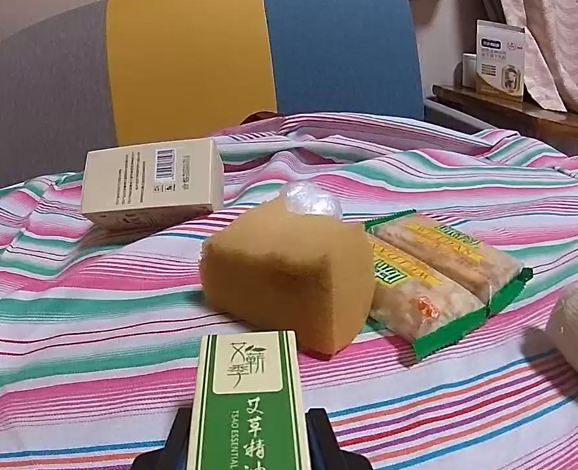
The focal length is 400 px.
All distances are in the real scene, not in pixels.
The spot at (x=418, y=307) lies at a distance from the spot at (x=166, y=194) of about 175 mm.
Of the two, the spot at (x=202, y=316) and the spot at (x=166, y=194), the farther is the spot at (x=166, y=194).
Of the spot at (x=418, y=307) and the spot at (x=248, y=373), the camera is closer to the spot at (x=248, y=373).
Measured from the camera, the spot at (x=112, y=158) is 268 mm away.
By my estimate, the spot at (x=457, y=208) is 333 mm from the camera.
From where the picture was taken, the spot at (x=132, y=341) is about 183 mm away.
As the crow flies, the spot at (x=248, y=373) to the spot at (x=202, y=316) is 99 mm.
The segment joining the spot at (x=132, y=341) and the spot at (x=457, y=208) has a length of 282 mm.
